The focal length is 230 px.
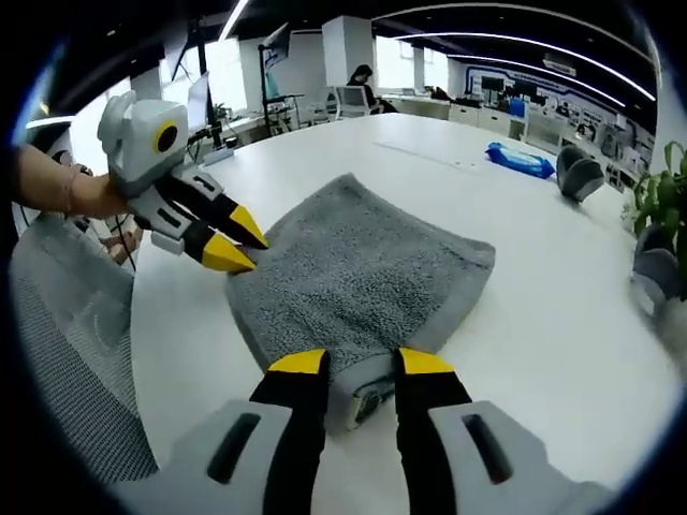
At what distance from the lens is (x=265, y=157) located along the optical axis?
1.743 ft

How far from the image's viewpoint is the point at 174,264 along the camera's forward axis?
0.226 m

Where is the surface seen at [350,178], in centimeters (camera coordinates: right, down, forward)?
(-0.5, -7.3, 22.2)

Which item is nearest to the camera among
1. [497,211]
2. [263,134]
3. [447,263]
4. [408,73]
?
[447,263]

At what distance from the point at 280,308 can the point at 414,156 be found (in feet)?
1.373

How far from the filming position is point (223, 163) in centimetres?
56.6

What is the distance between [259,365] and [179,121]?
0.196 metres

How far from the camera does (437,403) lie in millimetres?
62

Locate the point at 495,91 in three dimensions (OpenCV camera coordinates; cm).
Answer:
(340.0, -386.0, 368.3)

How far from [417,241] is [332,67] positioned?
16.195 ft

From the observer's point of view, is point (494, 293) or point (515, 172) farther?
point (515, 172)

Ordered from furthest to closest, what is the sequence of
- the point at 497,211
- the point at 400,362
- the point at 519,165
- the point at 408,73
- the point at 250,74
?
the point at 408,73 → the point at 250,74 → the point at 519,165 → the point at 497,211 → the point at 400,362

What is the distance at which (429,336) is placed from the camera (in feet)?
0.393

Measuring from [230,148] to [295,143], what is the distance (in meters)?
0.235

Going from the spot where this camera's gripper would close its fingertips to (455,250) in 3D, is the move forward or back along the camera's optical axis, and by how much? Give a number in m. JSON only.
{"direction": "forward", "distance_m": 0.030}

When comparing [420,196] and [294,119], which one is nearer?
[420,196]

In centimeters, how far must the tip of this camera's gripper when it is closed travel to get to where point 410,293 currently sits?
3.8

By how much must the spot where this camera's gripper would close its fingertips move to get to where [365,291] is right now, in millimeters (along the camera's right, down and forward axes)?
(-5, -30, 12)

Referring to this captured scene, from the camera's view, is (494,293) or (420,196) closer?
(494,293)

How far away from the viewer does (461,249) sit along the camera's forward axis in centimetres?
15.7

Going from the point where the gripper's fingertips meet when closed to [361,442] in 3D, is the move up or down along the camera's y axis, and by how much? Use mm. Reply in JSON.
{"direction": "down", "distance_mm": 54}

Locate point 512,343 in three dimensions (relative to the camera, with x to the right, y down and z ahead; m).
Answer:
(0.118, 0.070, 0.129)

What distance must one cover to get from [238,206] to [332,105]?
393.9 centimetres

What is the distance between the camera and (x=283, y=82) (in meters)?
3.430

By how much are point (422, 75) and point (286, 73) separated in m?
3.615

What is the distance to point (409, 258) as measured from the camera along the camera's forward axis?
0.156m

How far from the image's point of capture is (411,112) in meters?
2.849
